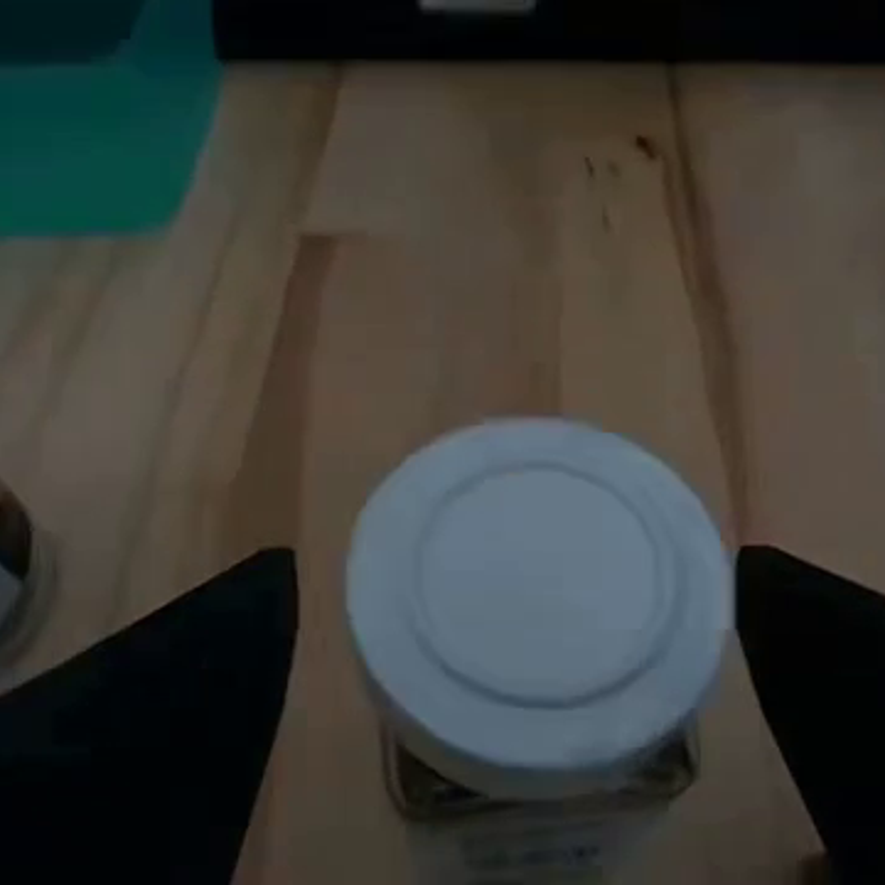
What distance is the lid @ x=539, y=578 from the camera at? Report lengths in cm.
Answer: It's roughly 9.2 cm from the lens.
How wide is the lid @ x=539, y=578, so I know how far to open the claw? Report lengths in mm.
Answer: Best guess: 44 mm.
